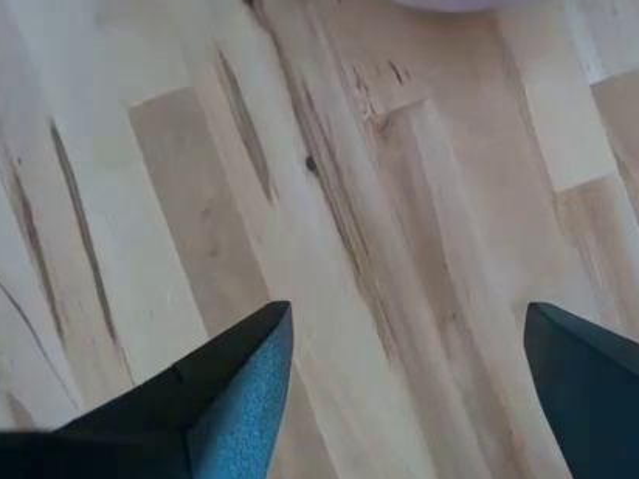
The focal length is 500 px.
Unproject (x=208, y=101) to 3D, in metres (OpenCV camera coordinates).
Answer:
(-0.066, -0.083, 0.311)

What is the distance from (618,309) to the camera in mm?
285

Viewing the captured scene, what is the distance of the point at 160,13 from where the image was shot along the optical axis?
1.029 ft

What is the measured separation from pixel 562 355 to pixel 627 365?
1.6 centimetres

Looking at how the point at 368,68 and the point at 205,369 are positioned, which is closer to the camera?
the point at 205,369

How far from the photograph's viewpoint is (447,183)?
29.4cm

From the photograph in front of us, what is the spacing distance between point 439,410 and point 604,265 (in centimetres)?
13.2

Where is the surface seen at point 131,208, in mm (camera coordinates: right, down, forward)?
(-114, -19, 318)

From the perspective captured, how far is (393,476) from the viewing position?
0.995 feet

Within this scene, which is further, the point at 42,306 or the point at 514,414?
the point at 42,306

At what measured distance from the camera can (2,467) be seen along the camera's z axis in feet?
0.12

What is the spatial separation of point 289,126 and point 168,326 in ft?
0.47

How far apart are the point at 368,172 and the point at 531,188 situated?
3.84 inches

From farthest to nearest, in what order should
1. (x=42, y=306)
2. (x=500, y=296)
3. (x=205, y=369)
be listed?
1. (x=42, y=306)
2. (x=500, y=296)
3. (x=205, y=369)

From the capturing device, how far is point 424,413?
0.30 m

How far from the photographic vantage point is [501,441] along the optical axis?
29.4 cm

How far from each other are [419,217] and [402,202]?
0.045ft

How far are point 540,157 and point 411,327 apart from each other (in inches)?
5.03

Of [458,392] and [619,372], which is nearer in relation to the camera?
[619,372]

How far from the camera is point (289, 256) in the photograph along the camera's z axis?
307mm

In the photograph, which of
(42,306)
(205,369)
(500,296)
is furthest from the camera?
(42,306)

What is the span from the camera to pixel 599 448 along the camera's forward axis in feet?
0.25

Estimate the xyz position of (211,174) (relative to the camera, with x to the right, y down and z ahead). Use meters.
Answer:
(-0.064, -0.039, 0.312)
